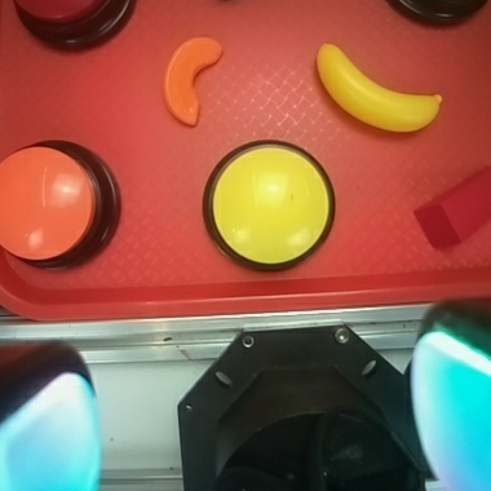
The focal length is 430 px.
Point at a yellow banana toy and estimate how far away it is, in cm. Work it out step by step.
Position in the image: (374, 93)
Edge pixels: (317, 69), (430, 122)
Span in pixels = sqrt((430 - 317)^2 + (122 - 69)^2) = 125 px
Real span ≈ 8.7 cm
Distance from the camera = focal length * real span / span in pixels = 430 * 8.7 / 125 = 29.9 cm
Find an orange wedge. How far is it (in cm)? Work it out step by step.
Position in the image: (190, 78)
Edge pixels: (174, 116), (203, 36)
Span in pixels = sqrt((203 - 174)^2 + (116 - 36)^2) = 85 px
Real span ≈ 6.2 cm
Distance from the camera = focal length * real span / span in pixels = 430 * 6.2 / 85 = 31.4 cm
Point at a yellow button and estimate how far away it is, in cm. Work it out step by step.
Position in the image: (268, 206)
Edge pixels: (223, 159), (314, 250)
Span in pixels = sqrt((314 - 223)^2 + (250 - 159)^2) = 129 px
Real span ≈ 8.4 cm
Distance from the camera = focal length * real span / span in pixels = 430 * 8.4 / 129 = 28.0 cm
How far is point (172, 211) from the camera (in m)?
0.31
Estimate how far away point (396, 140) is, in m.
0.30
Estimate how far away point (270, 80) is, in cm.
30.6
